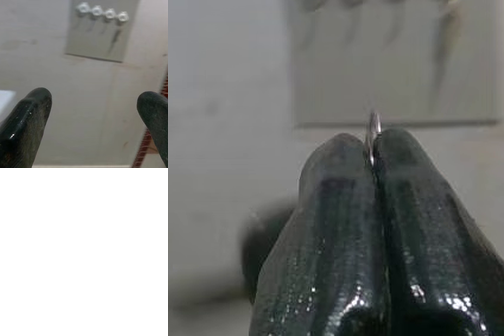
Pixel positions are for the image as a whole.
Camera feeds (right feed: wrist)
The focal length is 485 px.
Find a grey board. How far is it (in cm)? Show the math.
Position in the image: (392, 26)
Edges: (285, 13), (496, 6)
Size in pixels = sqrt((496 - 285)**2 + (13 - 6)**2) = 211 px
Real size ~ 29.3 cm
Distance = focal length * real size / size in pixels = 485 * 29.3 / 211 = 67.3 cm
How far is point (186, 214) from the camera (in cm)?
83.6
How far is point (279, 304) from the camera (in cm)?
5.9
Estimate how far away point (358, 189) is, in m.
0.073
